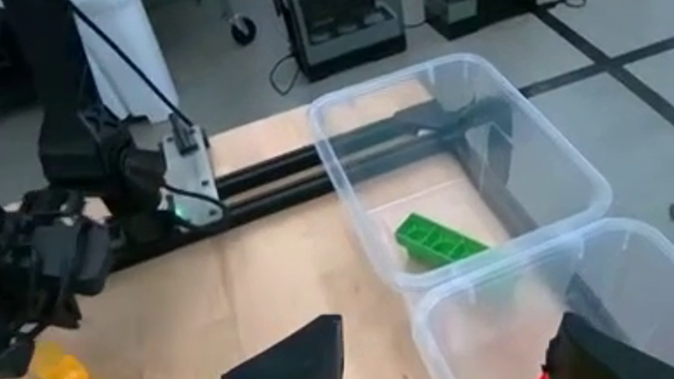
Operator: Compute the depth of the point at 73,155 in camera coordinates.
A. 0.783 metres
B. 0.546 metres
C. 1.124 metres
Robot: B
Operator: I want the one farther from the camera, the point at 478,42 or the point at 421,87.
A. the point at 478,42
B. the point at 421,87
Robot: A
Operator: Estimate how far from the lens the point at 224,101 is.
A. 2.369 metres
B. 3.806 metres
Robot: A
Operator: Which is the more distant of the point at 622,247 and the point at 344,317?
A. the point at 344,317
B. the point at 622,247
Robot: A
Operator: How much distance separates the camera from the point at 614,143?
A. 1.903 metres
B. 2.832 metres
C. 6.278 metres
D. 4.217 metres
Robot: A
